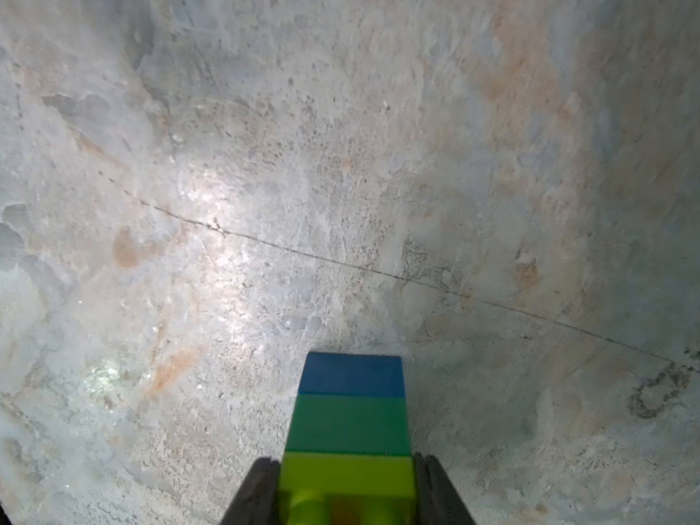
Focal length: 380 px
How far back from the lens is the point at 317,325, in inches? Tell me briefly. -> 4.7 inches, roughly.
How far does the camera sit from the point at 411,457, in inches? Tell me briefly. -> About 3.5 inches.
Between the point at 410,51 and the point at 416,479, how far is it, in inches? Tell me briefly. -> ~3.6 inches
